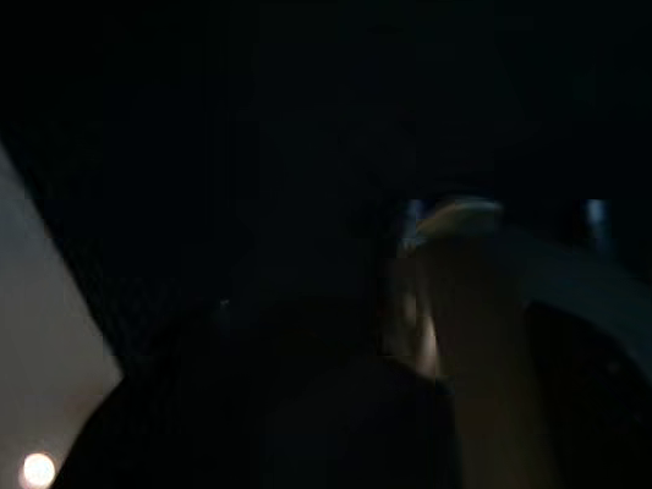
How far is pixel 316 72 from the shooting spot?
57.0cm

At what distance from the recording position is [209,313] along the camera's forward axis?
0.356 ft

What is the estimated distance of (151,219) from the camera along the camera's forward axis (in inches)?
23.44

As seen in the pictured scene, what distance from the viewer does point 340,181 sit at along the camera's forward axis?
572 millimetres

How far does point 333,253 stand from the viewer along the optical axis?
57.5 cm

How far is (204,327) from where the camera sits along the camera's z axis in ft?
0.337

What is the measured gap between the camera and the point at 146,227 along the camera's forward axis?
59.6cm

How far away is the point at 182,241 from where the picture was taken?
0.591 meters

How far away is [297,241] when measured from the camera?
0.580 m
